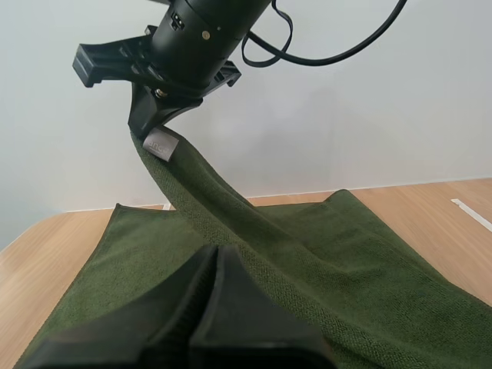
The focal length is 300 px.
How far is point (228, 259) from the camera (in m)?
0.101
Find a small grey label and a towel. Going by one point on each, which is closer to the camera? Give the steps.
Small grey label: pixel (161, 144), depth ≈ 28.3 cm
Towel: pixel (360, 261), depth ≈ 33.6 cm
Compare the depths: 28.3 < 33.6
Closer to the camera: small grey label
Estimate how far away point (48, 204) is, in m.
0.502
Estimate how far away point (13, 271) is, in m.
0.376
